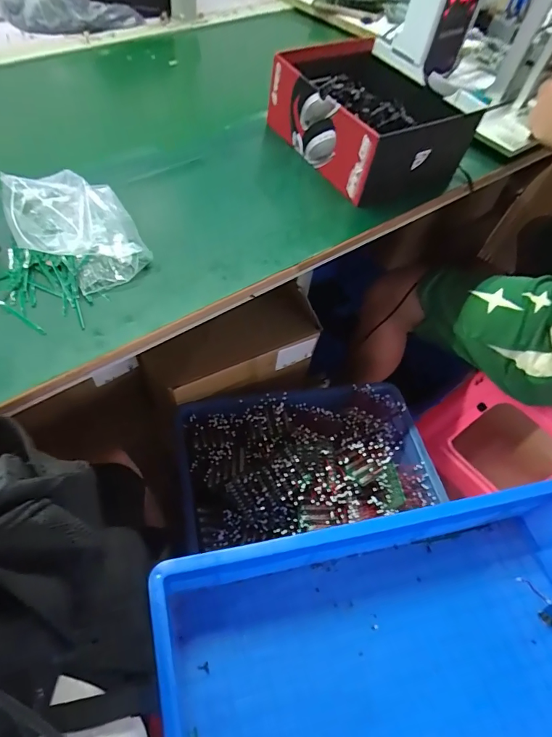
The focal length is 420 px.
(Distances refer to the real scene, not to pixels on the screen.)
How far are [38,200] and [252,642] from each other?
2.128ft

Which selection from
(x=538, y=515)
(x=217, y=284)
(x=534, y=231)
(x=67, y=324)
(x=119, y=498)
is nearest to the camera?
(x=67, y=324)

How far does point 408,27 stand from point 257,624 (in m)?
1.000

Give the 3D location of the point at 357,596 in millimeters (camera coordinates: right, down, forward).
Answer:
(128, 365, 646)

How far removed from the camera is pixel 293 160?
0.683m

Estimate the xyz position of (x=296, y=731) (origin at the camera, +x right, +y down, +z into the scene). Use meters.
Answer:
(0.027, 0.487, 0.517)

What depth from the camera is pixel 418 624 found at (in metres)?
0.630

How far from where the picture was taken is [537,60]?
0.769 metres

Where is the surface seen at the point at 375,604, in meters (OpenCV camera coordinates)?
(0.154, 0.375, 0.642)

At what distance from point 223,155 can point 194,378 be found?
37.3 centimetres

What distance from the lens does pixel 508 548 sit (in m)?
0.731

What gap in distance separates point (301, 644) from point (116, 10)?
1.223 m

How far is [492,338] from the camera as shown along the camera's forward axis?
80.9 centimetres

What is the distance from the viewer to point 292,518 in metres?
0.722

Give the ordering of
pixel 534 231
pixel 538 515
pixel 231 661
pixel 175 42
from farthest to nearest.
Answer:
pixel 534 231 > pixel 175 42 > pixel 538 515 > pixel 231 661

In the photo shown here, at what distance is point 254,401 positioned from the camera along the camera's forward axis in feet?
2.755

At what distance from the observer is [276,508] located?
72.6 cm

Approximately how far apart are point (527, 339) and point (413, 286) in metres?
0.213

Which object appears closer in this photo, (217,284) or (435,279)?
(217,284)

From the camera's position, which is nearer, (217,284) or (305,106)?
(217,284)

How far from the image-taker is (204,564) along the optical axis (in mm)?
507

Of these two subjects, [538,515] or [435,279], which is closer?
[538,515]

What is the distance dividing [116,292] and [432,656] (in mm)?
672
